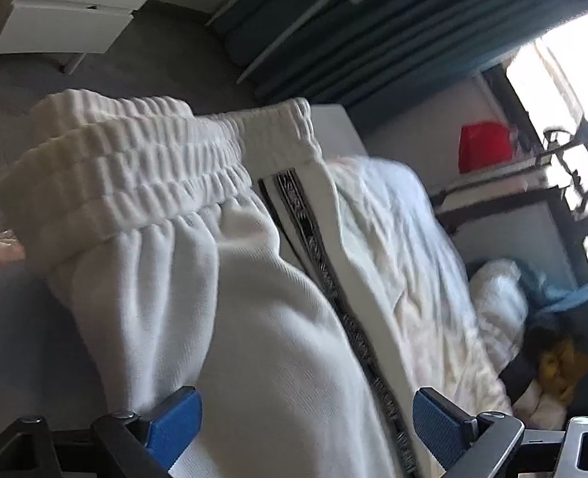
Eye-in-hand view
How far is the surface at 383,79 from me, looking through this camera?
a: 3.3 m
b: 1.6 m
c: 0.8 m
b
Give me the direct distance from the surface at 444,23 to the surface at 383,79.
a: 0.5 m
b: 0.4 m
b
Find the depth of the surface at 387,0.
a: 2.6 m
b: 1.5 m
b
